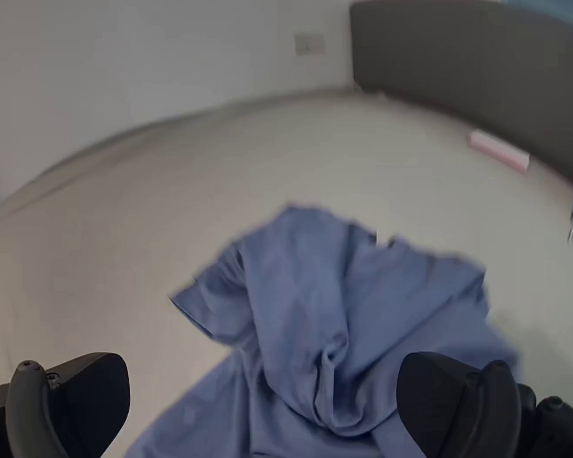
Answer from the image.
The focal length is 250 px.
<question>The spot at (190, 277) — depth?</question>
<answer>292mm.</answer>
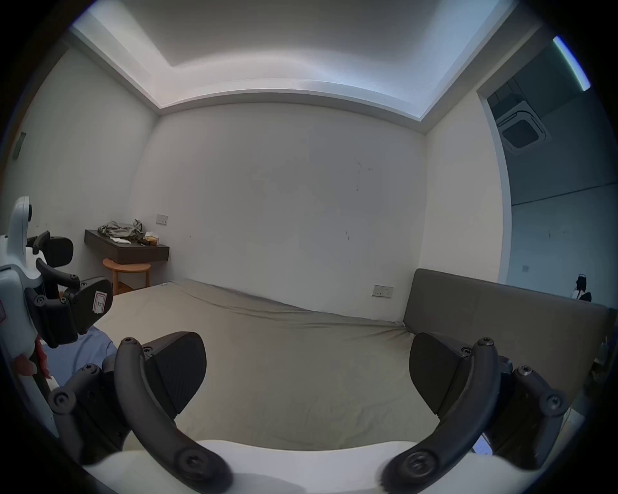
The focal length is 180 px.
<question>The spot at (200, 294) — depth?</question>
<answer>1181mm.</answer>
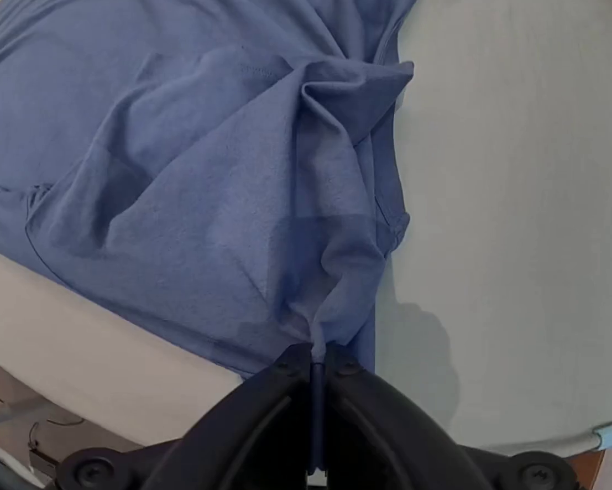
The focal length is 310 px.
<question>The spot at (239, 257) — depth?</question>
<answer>145mm.</answer>
